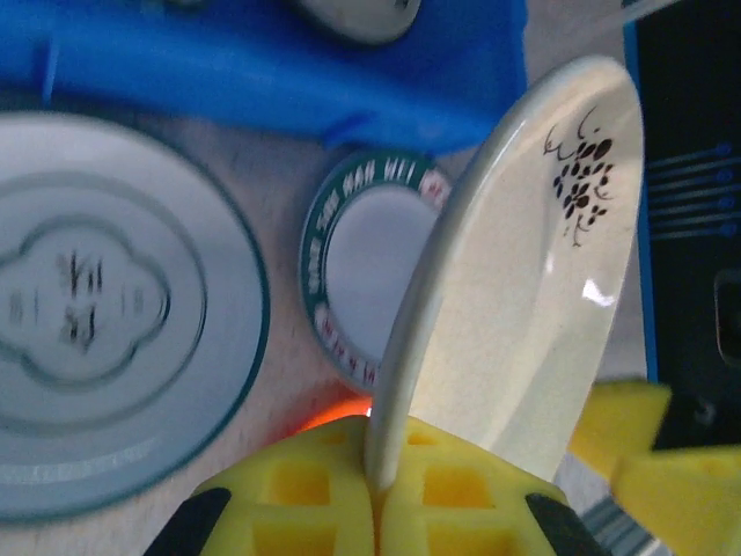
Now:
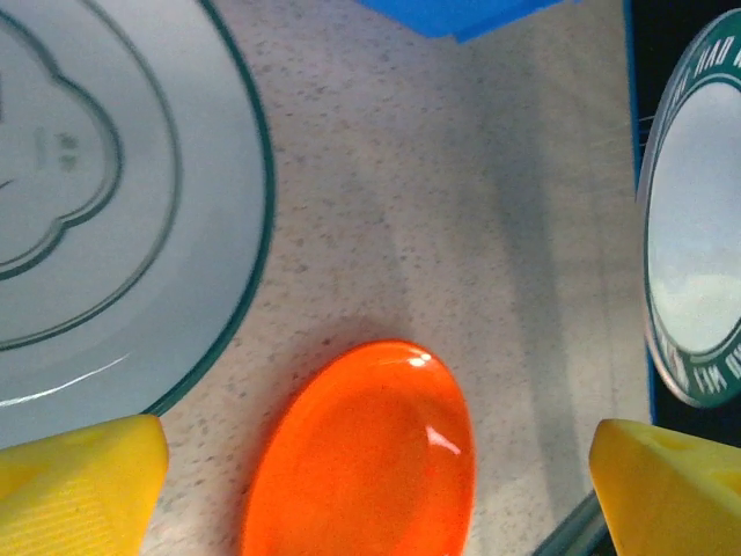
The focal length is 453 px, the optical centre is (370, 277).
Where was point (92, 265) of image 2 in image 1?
[152, 368]
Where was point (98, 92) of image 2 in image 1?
[155, 259]
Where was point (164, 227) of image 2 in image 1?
[196, 337]
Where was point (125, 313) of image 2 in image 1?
[173, 395]
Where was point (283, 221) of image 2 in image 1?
[279, 318]
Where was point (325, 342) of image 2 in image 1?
[312, 400]
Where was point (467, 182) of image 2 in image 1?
hidden
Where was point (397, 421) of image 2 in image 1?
hidden
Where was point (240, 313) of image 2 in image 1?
[244, 391]
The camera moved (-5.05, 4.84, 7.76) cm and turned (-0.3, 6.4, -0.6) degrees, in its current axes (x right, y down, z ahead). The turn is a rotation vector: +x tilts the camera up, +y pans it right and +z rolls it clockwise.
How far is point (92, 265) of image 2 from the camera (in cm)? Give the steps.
Match in image 1: (152, 368)
Lens distortion: small
With the camera's turn undone = (152, 368) rotated by (0.3, -6.4, 0.6) degrees = (85, 369)
Parallax in y = 369 − 265 = 104 px
Pixels from centre = 369 − 277 = 92 px
Depth = (focal length × move down − pixels from centre × move ahead) / parallax = (453 × 4.84 − 92 × 7.76) / 104 = (2192.52 − 713.92) / 104 = 1478.6 / 104 = 14.2 cm
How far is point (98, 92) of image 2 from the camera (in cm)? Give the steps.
Match in image 1: (155, 259)
Lens distortion: small
With the camera's turn undone = (155, 259) rotated by (0.3, -6.4, 0.6) degrees = (89, 253)
Parallax in y = 253 − 92 = 161 px
Pixels from centre = 253 − 277 = -24 px
Depth = (focal length × move down − pixels from centre × move ahead) / parallax = (453 × 4.84 − (-24) × 7.76) / 161 = (2192.52 − (-186.24)) / 161 = 2378.76 / 161 = 14.8 cm
